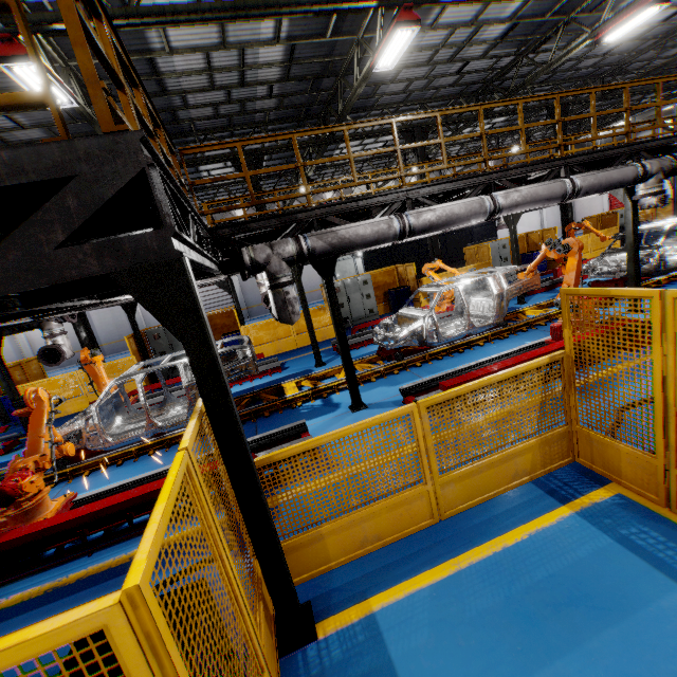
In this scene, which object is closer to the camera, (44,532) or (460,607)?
(460,607)

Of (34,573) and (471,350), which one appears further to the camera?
(471,350)

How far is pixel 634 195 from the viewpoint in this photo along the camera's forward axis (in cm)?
831

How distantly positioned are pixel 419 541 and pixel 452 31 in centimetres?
1406

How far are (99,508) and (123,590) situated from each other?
4698mm

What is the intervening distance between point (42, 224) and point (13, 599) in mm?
5111

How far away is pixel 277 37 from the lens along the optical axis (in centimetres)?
898

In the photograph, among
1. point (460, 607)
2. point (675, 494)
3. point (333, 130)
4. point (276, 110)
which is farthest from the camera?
point (276, 110)

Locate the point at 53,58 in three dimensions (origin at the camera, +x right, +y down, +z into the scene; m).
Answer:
(-6.73, -6.61, 7.99)

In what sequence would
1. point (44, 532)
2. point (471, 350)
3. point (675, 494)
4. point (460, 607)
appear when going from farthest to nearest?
point (471, 350), point (44, 532), point (675, 494), point (460, 607)

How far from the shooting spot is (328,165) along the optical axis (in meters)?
21.9

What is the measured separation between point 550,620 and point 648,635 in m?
0.63

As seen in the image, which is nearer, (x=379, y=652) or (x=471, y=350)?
(x=379, y=652)

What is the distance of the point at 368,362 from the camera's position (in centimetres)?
985

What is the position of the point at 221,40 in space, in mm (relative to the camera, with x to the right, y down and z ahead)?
(-3011, -7670, 8719)

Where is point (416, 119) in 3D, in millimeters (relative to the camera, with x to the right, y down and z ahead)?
(1536, -4336, 6688)

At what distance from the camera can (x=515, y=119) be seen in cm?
2180

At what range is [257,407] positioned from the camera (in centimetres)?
812

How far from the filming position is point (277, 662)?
282 centimetres

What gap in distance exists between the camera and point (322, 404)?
796 cm

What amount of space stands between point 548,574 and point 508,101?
8391 mm

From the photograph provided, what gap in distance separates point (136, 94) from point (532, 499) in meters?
6.35

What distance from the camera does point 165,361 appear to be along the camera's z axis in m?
7.84
